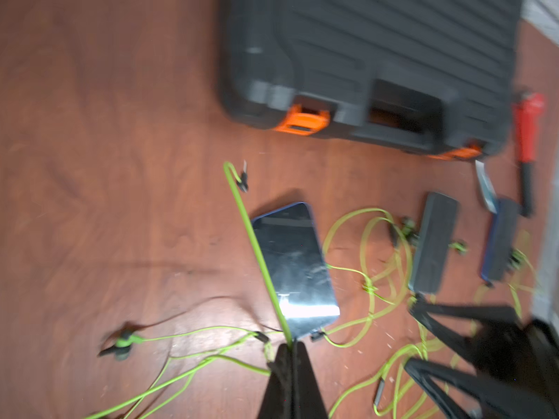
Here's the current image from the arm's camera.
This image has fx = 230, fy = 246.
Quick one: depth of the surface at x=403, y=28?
0.219 m
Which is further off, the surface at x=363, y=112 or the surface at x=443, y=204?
The surface at x=443, y=204
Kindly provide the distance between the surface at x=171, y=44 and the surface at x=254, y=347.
0.303 m
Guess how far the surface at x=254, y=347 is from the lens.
0.271 m
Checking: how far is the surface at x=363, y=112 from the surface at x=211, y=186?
0.161 m
